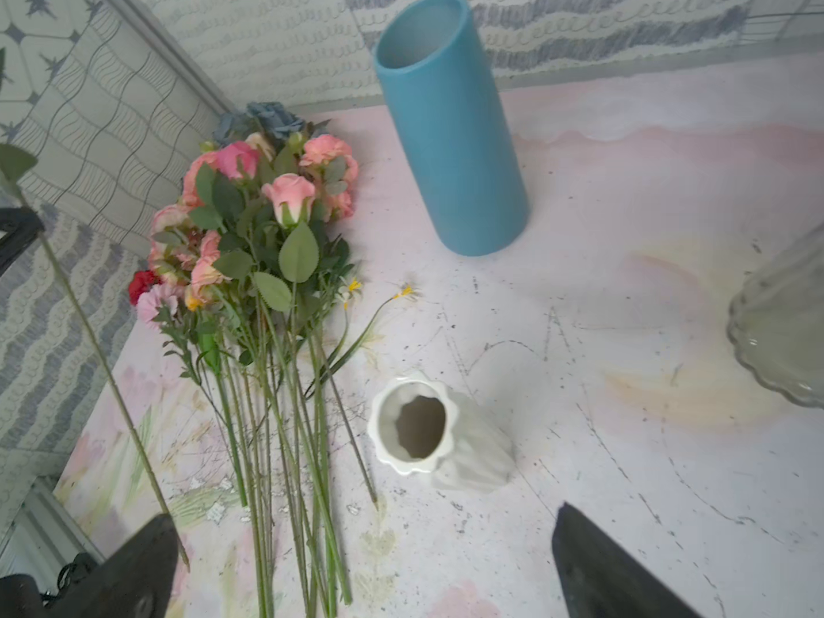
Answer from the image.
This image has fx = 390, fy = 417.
is the blue vase over 4.7 inches wide
Answer:
No
Can you tell me which is farther away, the red bloom or the blue vase?
Answer:
The red bloom is more distant.
Estimate the distance that separates the red bloom at (145, 279) and the blue vase at (475, 216). Give it in inches.
Answer:
It comes to 20.9 inches.
How long is the blue vase physically? Give it in inches.
Answer:
It's about 8.4 inches long.
